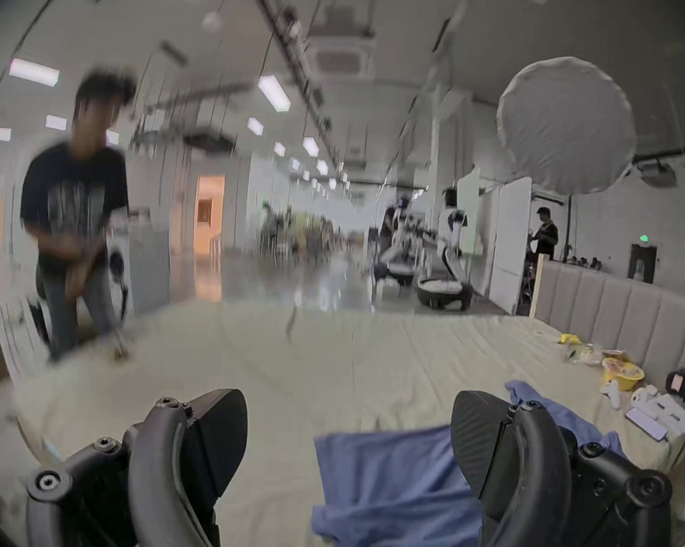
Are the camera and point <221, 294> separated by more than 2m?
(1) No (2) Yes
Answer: 2
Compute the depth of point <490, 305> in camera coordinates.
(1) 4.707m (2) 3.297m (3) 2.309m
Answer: 2
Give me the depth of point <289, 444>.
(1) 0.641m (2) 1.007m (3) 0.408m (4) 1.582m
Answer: 3
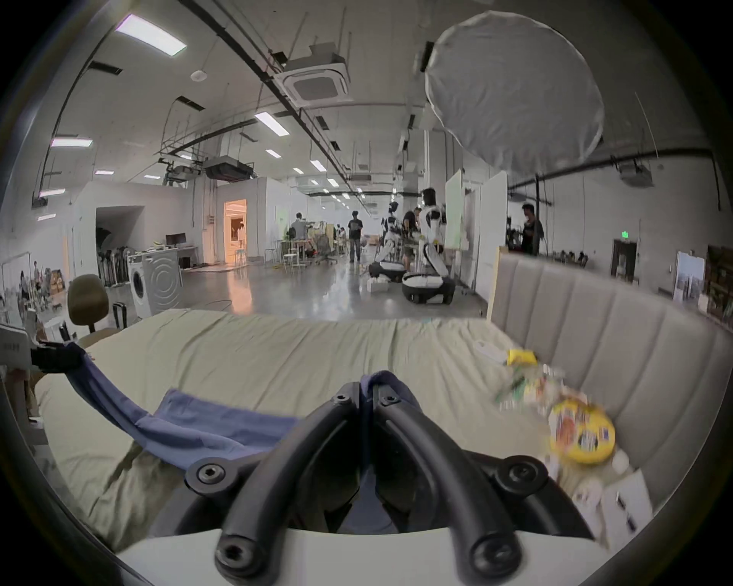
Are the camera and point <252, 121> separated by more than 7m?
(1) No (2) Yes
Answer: 1
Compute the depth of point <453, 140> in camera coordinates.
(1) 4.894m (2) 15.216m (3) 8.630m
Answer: 1
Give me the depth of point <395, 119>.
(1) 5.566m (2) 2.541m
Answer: 1
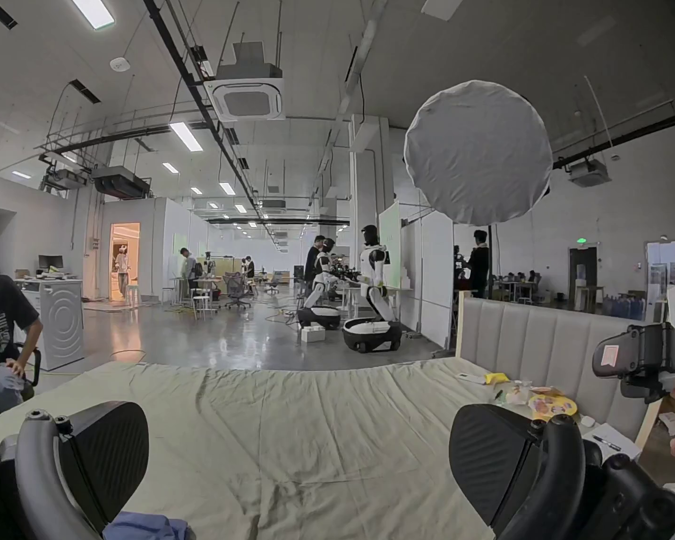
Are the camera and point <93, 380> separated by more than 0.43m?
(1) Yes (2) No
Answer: 1
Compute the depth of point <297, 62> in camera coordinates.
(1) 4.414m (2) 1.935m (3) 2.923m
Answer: 1
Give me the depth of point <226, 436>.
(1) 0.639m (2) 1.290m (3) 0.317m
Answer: 1
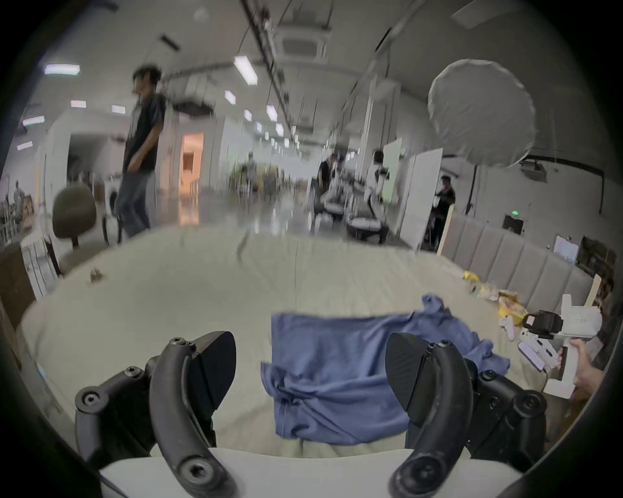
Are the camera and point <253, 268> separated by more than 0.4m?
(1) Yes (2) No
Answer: 1
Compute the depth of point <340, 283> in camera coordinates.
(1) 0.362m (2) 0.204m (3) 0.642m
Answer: 3
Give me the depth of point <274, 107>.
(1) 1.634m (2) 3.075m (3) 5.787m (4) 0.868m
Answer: 3
